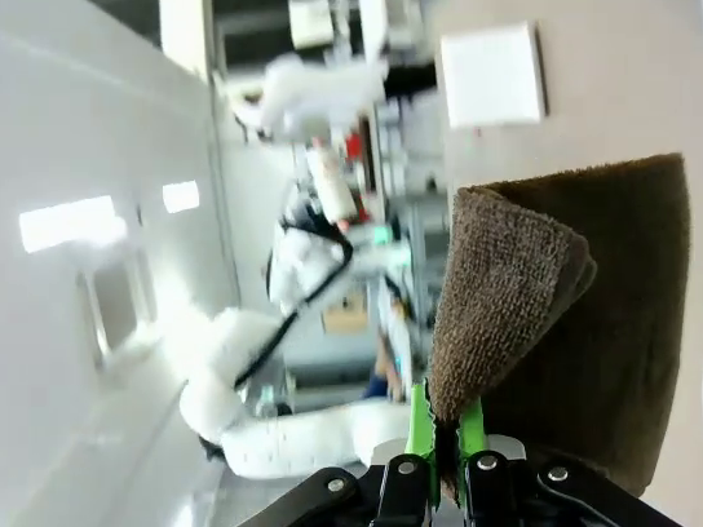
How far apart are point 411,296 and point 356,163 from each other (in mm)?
789

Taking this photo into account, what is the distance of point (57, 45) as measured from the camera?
220.4 centimetres

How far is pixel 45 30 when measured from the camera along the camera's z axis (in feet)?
6.758

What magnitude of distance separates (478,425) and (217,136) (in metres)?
6.051

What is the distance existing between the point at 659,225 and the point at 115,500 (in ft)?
9.964

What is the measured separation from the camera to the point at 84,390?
7.495ft

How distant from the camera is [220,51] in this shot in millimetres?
5447

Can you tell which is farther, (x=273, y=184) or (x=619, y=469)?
(x=273, y=184)

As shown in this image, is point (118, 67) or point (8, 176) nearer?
point (8, 176)

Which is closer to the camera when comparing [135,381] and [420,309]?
[420,309]

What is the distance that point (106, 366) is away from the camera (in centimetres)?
259.1

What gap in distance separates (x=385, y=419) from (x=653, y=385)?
72.6 cm

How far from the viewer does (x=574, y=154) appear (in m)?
0.430

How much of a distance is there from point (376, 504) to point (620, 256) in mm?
90

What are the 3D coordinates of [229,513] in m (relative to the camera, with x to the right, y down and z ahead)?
(-1.075, 2.186, 3.647)

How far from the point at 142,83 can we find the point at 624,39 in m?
4.016

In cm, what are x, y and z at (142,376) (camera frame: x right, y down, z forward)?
(-149.1, 80.0, 308.1)

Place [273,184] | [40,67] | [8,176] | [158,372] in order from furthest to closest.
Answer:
[273,184] → [158,372] → [40,67] → [8,176]

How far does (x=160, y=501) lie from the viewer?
115.19 inches

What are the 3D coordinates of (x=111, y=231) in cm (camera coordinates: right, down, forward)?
(-160.8, -22.0, 289.1)

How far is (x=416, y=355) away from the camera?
2458 mm

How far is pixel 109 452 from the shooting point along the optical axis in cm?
241.2

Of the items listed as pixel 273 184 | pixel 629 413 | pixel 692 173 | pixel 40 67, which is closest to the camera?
pixel 629 413
